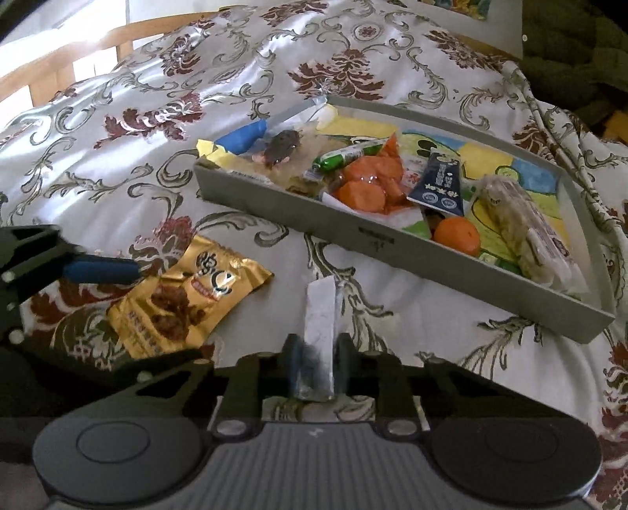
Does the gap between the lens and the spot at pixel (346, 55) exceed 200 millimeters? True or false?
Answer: True
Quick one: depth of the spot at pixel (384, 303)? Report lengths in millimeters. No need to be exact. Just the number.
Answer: 168
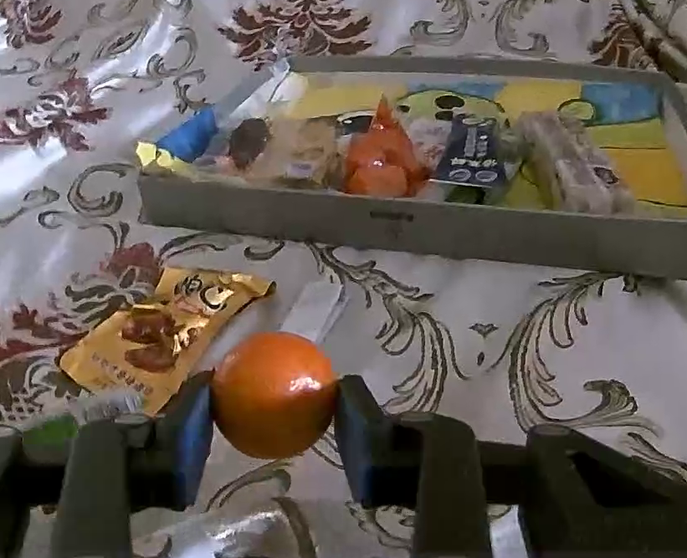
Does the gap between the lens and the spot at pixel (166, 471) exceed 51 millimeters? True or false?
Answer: True
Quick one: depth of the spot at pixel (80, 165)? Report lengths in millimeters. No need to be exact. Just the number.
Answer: 429
